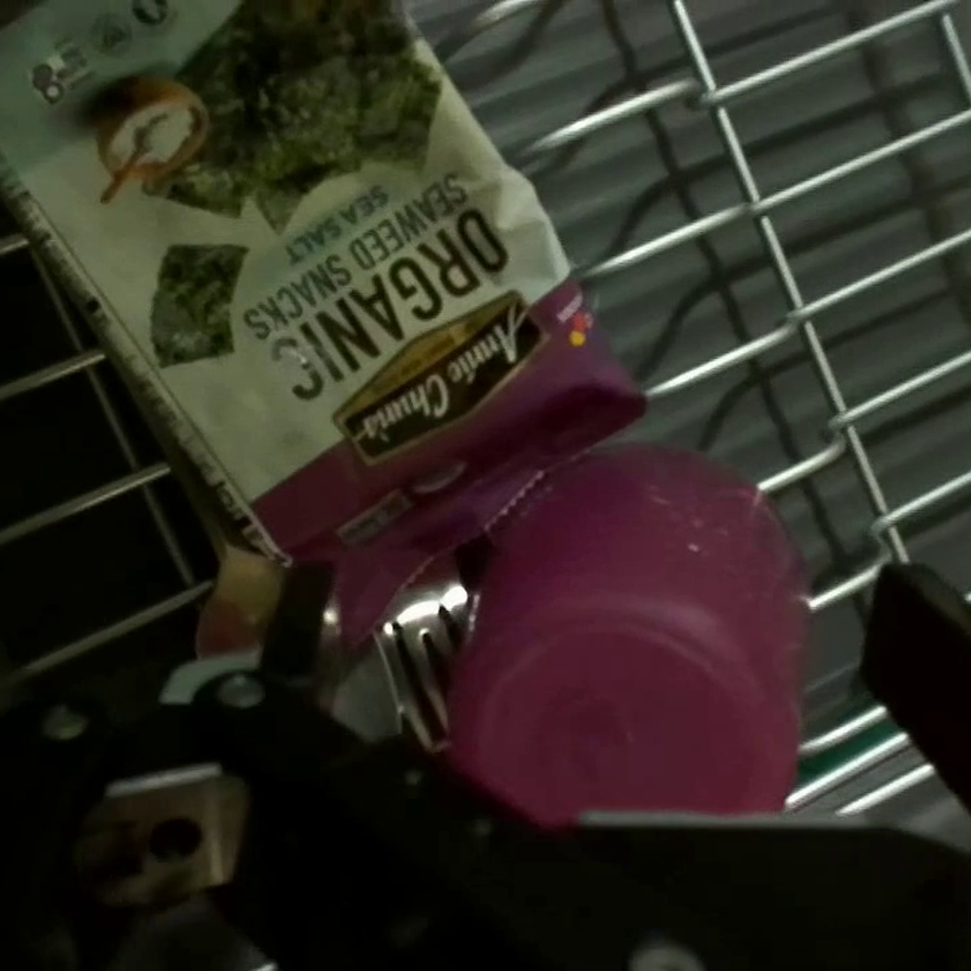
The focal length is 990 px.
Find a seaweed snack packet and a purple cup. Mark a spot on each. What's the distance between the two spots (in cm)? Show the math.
Seaweed snack packet: pixel (282, 217), depth ≈ 19.7 cm
Purple cup: pixel (625, 692), depth ≈ 16.0 cm
Difference in the image plane ≈ 10.6 cm
Depth difference = 19.7 − 16.0 = 3.7 cm
Total distance = √(difference in the image plane² + depth difference²) = √(10.6² + 3.7²) = 11.2 cm
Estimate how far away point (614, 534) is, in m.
0.179
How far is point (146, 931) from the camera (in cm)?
24.0
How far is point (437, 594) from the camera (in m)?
0.231
